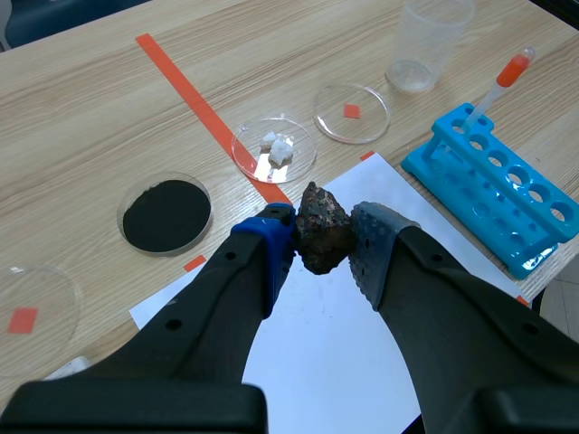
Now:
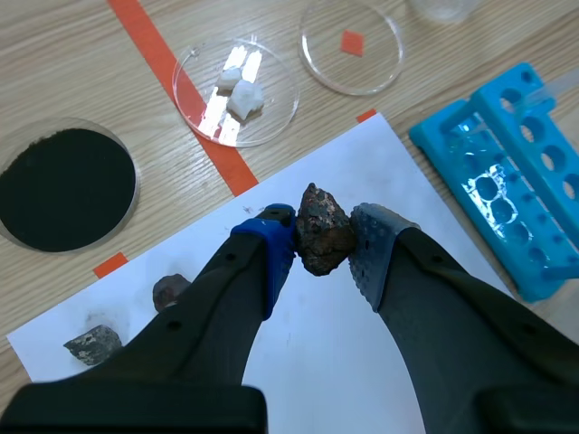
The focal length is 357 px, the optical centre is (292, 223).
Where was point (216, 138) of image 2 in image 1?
[262, 179]
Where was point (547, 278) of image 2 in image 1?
[530, 255]
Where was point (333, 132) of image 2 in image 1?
[344, 168]
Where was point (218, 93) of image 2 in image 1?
[262, 151]
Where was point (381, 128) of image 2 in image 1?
[379, 163]
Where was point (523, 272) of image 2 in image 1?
[506, 251]
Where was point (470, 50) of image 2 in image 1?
[441, 106]
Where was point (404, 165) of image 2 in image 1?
[400, 186]
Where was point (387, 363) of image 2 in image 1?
hidden
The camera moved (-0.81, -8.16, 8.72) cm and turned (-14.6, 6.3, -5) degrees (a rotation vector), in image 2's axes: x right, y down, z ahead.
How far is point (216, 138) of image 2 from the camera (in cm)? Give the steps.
Match in image 1: (262, 179)
Lens distortion: small
With the camera's turn undone = (262, 179) rotated by (14.6, -6.3, 5) degrees = (227, 75)
Shift in y = 75 - 138 = -63 px
Pixels from centre = 75 - 223 = -148 px
Depth = (focal length * move down - pixels from centre * move ahead) / shift = (357 * (-8.16) - (-148) * 8.72) / (-63) = (-2913.12 - (-1290.56)) / (-63) = -1622.56 / (-63) = 25.8 cm
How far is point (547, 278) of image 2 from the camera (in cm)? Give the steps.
Match in image 1: (530, 255)
Lens distortion: small
With the camera's turn undone = (530, 255) rotated by (14.6, -6.3, 5) degrees = (478, 182)
Shift in y = 182 - 278 = -96 px
Pixels from centre = 182 - 223 = -41 px
Depth = (focal length * move down - pixels from centre * move ahead) / shift = (357 * (-8.16) - (-41) * 8.72) / (-96) = (-2913.12 - (-357.52)) / (-96) = -2555.6 / (-96) = 26.6 cm
